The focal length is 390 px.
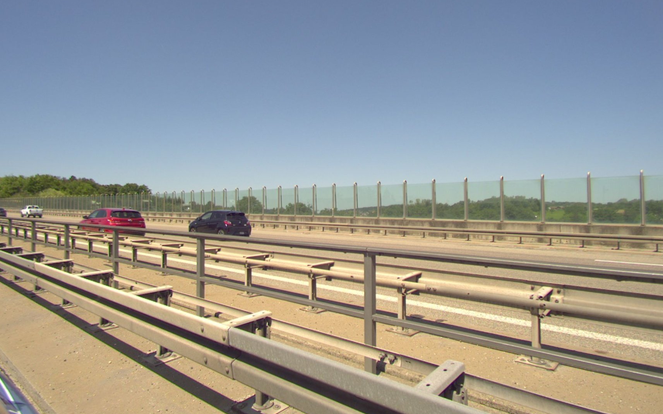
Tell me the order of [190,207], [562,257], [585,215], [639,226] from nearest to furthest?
[562,257]
[639,226]
[585,215]
[190,207]

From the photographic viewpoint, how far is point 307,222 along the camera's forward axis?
30884 mm

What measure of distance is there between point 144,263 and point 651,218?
21.0 metres

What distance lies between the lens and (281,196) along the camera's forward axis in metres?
33.1

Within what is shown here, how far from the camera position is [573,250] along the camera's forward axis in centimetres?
1843

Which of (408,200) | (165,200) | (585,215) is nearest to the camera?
(585,215)

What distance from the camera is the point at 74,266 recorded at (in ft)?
27.9

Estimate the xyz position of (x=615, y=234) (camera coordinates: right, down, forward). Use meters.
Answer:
(13.24, 1.26, 18.91)

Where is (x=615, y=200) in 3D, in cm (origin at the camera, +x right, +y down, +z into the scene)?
(1339, -30, 1904)

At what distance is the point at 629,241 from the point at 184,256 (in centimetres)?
1878

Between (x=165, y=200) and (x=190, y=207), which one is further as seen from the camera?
(x=165, y=200)

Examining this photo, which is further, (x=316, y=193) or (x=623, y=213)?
(x=316, y=193)

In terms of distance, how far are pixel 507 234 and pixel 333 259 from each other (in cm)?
1239

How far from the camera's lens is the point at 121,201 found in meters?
53.0

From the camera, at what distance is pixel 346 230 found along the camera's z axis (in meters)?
28.5

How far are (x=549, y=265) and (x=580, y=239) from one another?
8.27 metres

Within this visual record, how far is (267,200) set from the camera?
3454 cm

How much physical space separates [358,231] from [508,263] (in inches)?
621

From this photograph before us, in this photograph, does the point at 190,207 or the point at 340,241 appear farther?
the point at 190,207

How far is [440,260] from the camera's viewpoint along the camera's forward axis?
13.2m

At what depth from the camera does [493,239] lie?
22.2 meters

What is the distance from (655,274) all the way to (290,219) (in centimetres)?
2443

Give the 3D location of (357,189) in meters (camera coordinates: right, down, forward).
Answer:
(1.86, -1.27, 28.25)
